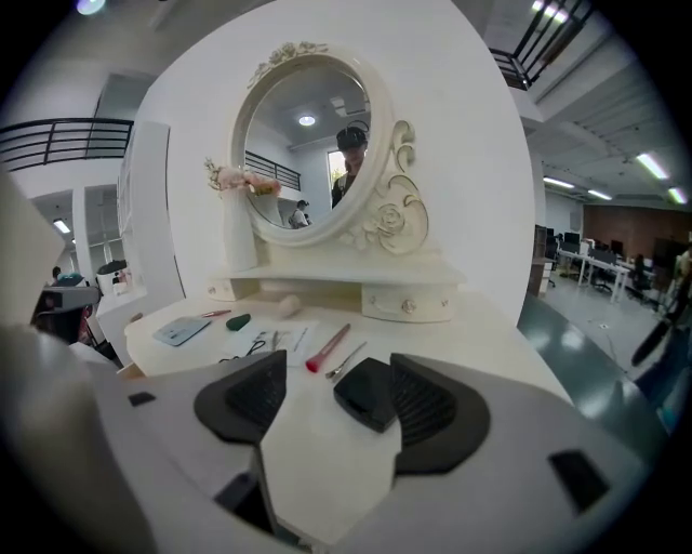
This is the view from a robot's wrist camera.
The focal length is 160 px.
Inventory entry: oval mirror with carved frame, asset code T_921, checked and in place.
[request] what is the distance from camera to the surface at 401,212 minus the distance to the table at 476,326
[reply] 9.6cm
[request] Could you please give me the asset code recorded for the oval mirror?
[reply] The asset code recorded for the oval mirror is T_921.
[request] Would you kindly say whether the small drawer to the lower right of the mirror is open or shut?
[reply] The small drawer is shut.
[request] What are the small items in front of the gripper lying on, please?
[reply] A cream-white dressing table
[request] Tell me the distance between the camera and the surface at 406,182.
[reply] 31.3cm
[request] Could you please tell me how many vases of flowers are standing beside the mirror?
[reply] There is one vase of flowers beside the mirror.
